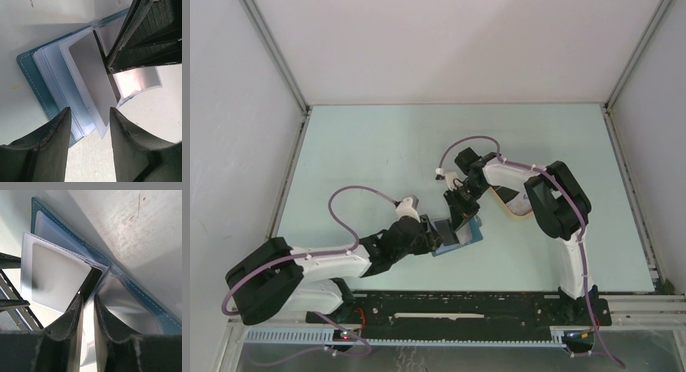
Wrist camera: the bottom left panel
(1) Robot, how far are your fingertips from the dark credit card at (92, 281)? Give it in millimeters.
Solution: The Euclidean distance from the gripper fingertips to the dark credit card at (92, 281) is 28 millimeters.
